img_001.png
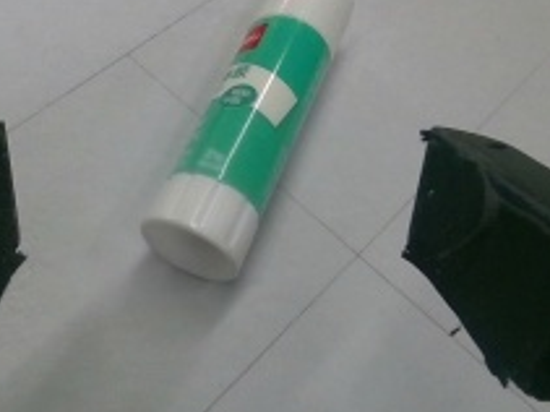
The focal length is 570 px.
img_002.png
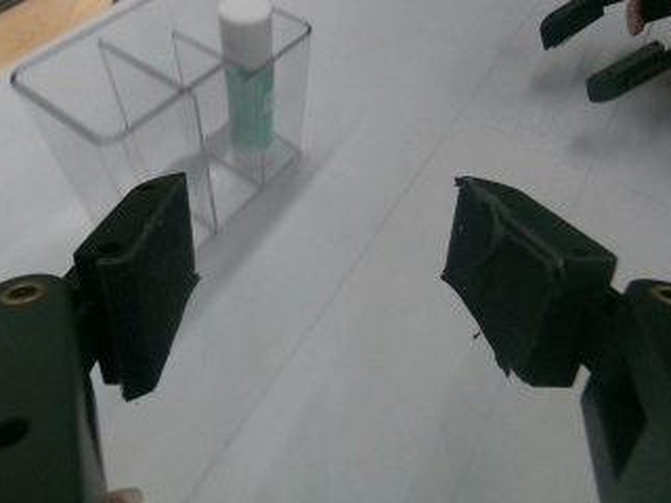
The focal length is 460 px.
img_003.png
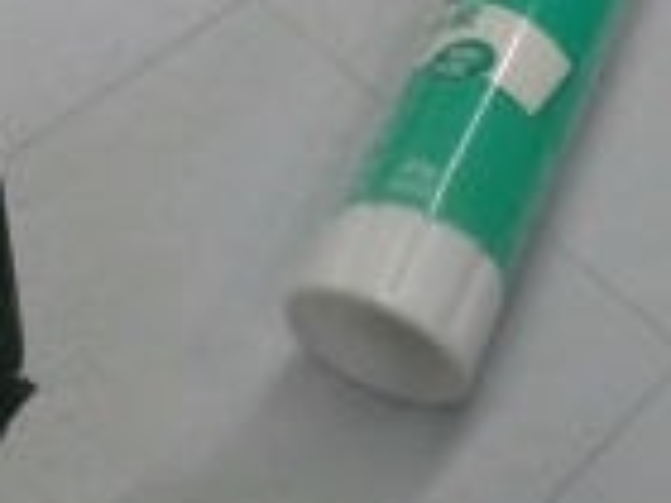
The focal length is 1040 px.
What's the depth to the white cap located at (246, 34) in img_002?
20.6 cm
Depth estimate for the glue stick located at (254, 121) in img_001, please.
13.8 cm
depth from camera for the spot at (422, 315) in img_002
24.3 cm
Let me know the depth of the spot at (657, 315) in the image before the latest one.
7.3 cm
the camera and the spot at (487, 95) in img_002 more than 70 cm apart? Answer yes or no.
no
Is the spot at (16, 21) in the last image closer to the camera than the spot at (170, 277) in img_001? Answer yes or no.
no
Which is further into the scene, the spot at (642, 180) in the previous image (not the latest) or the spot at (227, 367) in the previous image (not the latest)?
the spot at (642, 180) in the previous image (not the latest)
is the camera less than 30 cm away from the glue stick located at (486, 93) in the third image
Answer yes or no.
yes
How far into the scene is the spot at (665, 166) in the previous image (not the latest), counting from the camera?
32.8 cm
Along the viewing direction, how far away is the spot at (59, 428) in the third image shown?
13.5 cm
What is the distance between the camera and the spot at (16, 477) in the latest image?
13.1 cm
